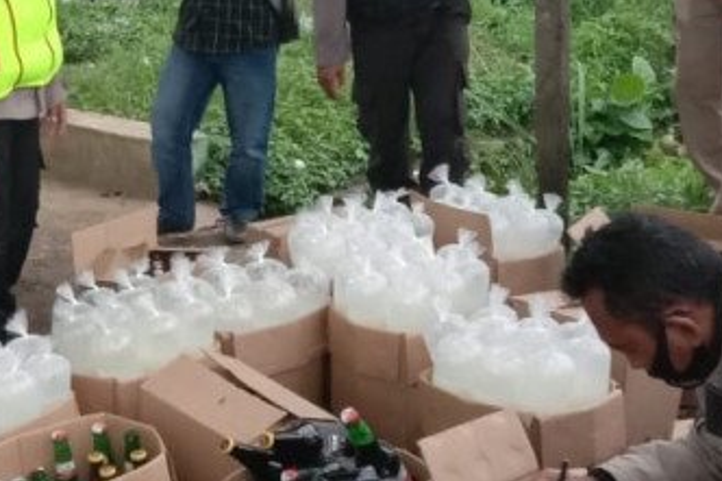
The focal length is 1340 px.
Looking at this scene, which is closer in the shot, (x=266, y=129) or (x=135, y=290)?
(x=135, y=290)

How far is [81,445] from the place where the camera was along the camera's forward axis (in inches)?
111

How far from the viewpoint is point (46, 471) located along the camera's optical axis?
2730mm

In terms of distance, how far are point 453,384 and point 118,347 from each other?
2.54 ft

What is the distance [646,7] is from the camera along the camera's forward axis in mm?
7401

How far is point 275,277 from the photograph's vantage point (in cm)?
345

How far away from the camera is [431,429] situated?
3.09 metres

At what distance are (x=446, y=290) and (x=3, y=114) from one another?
1.21 meters

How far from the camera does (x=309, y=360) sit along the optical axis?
3.44m

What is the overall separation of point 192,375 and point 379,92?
195 centimetres

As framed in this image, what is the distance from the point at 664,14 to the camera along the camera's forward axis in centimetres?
731

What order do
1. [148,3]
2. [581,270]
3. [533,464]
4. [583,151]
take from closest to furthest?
[581,270]
[533,464]
[583,151]
[148,3]

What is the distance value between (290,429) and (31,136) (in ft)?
4.05

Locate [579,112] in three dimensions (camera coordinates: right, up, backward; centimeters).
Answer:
(96, 58, -614)

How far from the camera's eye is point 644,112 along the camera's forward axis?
628cm

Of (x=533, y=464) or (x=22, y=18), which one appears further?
(x=22, y=18)

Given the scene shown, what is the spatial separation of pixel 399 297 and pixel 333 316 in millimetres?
194

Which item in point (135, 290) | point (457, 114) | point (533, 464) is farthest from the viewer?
point (457, 114)

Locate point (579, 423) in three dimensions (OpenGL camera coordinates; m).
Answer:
(0.44, -0.37, -2.89)

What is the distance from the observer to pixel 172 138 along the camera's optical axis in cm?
490

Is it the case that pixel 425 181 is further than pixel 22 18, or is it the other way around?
pixel 425 181

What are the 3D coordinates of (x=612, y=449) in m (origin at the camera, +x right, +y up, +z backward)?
(0.52, -0.44, -2.97)

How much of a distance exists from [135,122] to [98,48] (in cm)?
184
